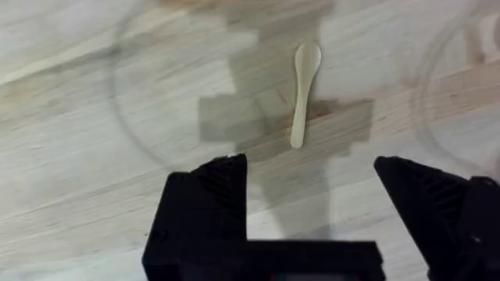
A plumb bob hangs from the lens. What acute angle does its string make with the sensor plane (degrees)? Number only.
72
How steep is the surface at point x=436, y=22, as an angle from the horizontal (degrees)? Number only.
0
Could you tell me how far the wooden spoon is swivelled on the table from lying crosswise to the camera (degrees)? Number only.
89
